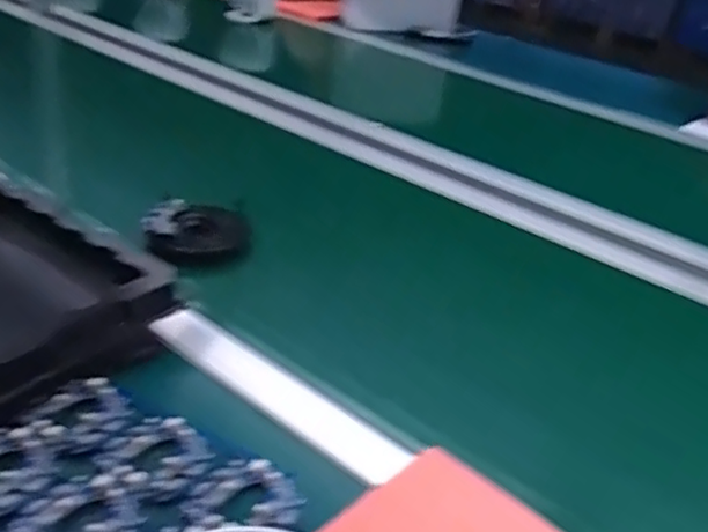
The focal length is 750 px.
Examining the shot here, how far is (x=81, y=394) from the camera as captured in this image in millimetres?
528

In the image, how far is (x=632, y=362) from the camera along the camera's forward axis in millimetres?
1037

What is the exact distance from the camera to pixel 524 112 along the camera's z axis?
1.681 m

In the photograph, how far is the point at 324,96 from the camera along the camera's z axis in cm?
178.6

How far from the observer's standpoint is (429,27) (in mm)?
1641

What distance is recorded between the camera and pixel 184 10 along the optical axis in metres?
1.896

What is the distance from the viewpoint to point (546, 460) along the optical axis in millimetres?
1103

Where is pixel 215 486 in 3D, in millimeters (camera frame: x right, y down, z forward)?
(-86, 138, 471)

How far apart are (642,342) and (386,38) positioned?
0.919m

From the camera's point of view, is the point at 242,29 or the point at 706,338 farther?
the point at 242,29

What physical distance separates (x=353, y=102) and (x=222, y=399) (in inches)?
50.94

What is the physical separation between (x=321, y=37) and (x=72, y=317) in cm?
124.1

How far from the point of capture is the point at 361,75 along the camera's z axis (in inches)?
67.67

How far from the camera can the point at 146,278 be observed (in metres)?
0.595

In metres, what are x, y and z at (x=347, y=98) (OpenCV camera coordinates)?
(-0.015, -0.400, 1.798)

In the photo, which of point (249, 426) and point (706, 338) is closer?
point (249, 426)

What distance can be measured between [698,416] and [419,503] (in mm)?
686

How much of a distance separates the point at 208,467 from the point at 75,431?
0.092 metres

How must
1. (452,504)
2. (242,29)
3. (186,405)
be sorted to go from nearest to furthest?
(452,504)
(186,405)
(242,29)

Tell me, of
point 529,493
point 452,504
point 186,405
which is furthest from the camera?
point 529,493

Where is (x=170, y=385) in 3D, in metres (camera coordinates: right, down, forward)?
(-0.143, 0.094, 0.588)

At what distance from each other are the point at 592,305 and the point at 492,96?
2.403 ft

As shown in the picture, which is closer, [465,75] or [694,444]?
[694,444]
